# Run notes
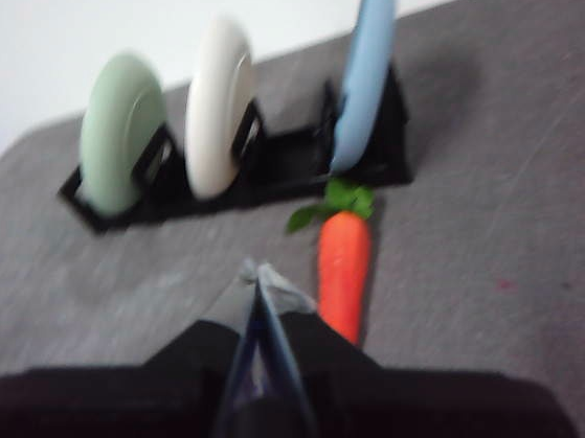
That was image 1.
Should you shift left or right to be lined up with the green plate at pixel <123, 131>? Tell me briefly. From what I can see, left.
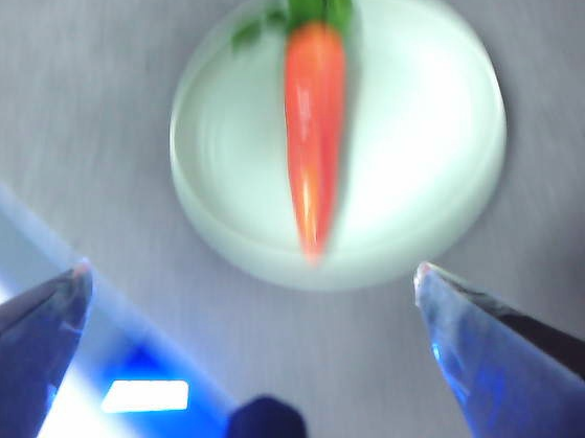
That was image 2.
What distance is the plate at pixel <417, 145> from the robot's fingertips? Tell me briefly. Something like 7.5 inches.
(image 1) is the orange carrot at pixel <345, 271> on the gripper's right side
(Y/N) Y.
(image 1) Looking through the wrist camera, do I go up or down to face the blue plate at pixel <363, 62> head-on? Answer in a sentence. Move the hand up.
